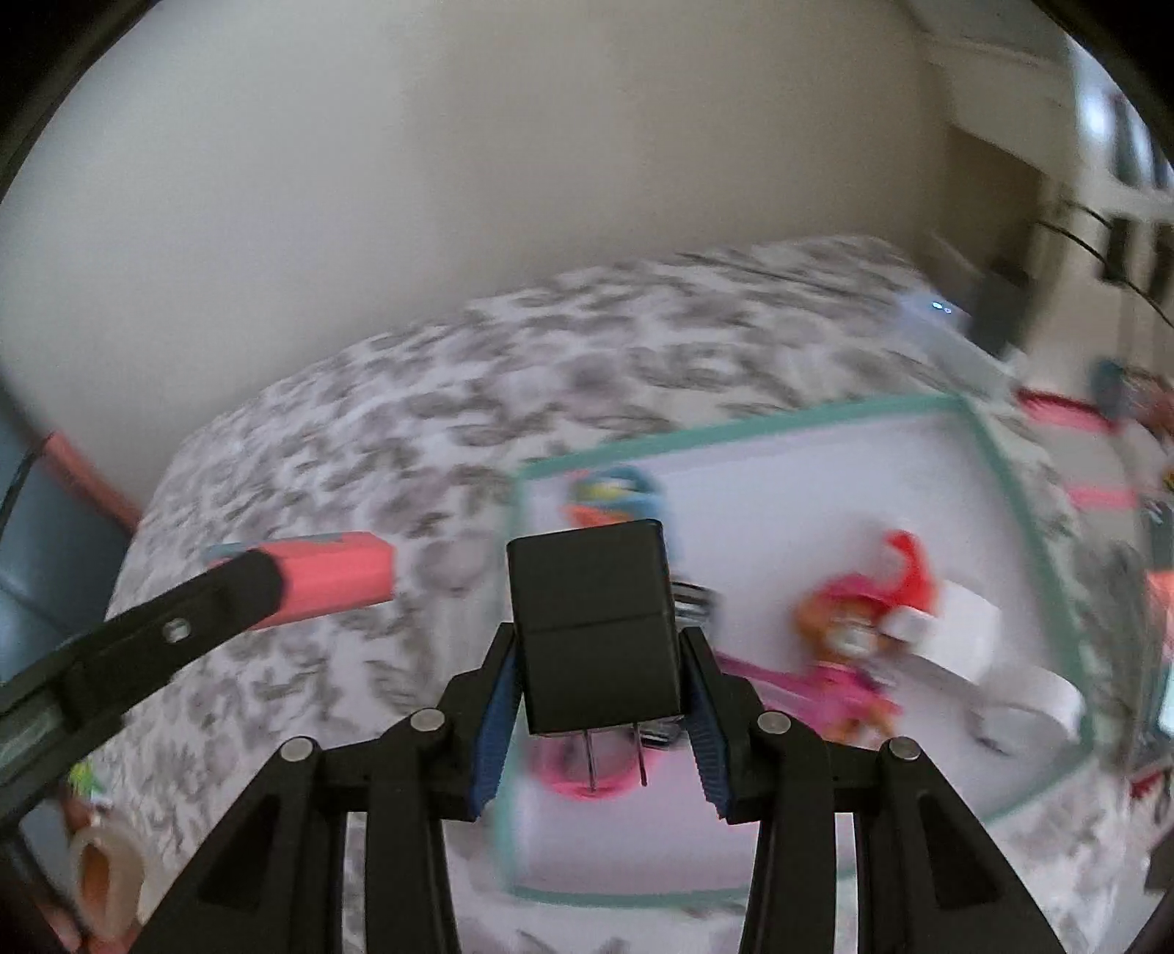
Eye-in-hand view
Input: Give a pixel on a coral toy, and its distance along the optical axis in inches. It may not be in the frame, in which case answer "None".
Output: (331,577), 4.5 inches
